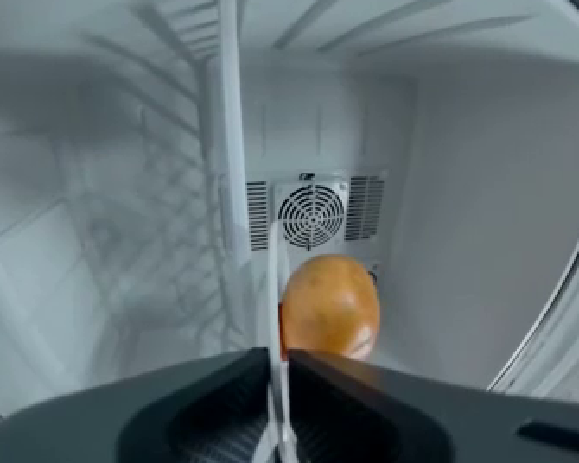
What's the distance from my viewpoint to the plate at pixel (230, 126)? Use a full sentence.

The plate at pixel (230, 126) lies at roughly 9.0 centimeters from the camera.

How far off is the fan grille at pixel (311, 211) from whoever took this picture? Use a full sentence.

The fan grille at pixel (311, 211) has a depth from the camera of 30.2 centimeters.

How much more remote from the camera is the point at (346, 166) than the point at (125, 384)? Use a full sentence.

Taking the point at (125, 384) as the reference, the point at (346, 166) is farther away by 22.9 centimeters.

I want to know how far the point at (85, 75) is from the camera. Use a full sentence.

In this image, the depth of the point at (85, 75) is roughly 18.2 centimeters.

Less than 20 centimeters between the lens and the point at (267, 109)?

No

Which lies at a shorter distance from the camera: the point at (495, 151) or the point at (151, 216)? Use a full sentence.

Between the point at (495, 151) and the point at (151, 216), the one more in the foreground is the point at (495, 151).

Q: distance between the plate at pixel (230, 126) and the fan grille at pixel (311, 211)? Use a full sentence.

The segment joining the plate at pixel (230, 126) and the fan grille at pixel (311, 211) has a length of 21.8 centimeters.

